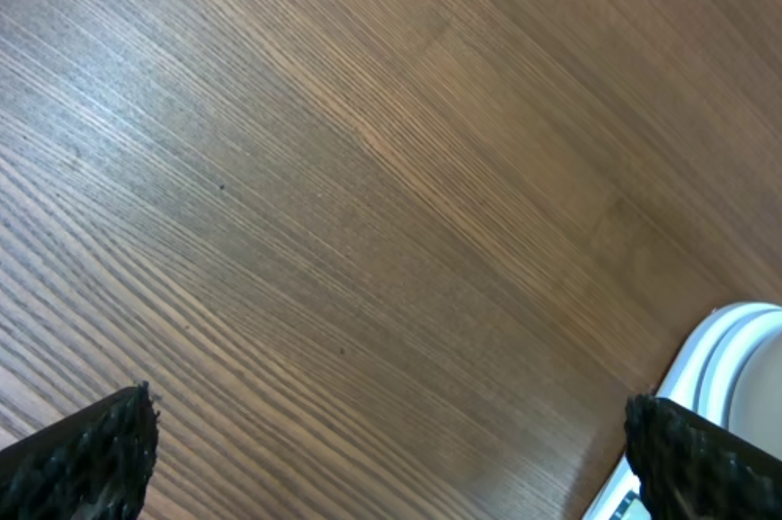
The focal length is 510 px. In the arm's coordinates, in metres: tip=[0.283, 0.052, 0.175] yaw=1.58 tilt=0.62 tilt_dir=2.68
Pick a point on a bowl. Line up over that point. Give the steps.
Bowl: pixel (781, 400)
Going straight down, the gripper lands at: (291, 331)
Error right in the picture ≈ 0.263 m
Error up in the picture ≈ -0.036 m
Picture right, in the arm's axes = (cos(yaw), sin(yaw)) = (cos(1.58), sin(1.58)) = (-0.009, 1.000)
Picture up, in the arm's axes = (-sin(yaw), cos(yaw)) = (-1.000, -0.009)
Move = error right × picture right + error up × picture up = 0.263 × (-0.009, 1.000) + (-0.036) × (-1.000, -0.009) = (0.034, 0.263) m
New position = tip + move = (0.283, 0.052) + (0.034, 0.263) = (0.317, 0.315) m
Length of the move = √(0.034² + 0.263²) = 0.265 m
Lined up already (within 0.02 m)? 0.265 ≥ 0.02, so no
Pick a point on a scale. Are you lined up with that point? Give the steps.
Scale: pixel (742, 325)
Going straight down, the gripper lands at: (291, 331)
Error right in the picture ≈ 0.295 m
Error up in the picture ≈ 0.002 m
Picture right, in the arm's axes = (cos(yaw), sin(yaw)) = (cos(1.58), sin(1.58)) = (-0.009, 1.000)
Picture up, in the arm's axes = (-sin(yaw), cos(yaw)) = (-1.000, -0.009)
Move = error right × picture right + error up × picture up = 0.295 × (-0.009, 1.000) + 0.002 × (-1.000, -0.009) = (-0.005, 0.295) m
New position = tip + move = (0.283, 0.052) + (-0.005, 0.295) = (0.278, 0.347) m
Length of the move = √((-0.005)² + 0.295²) = 0.295 m
Lined up (within 0.02 m)? 0.295 ≥ 0.02, so no
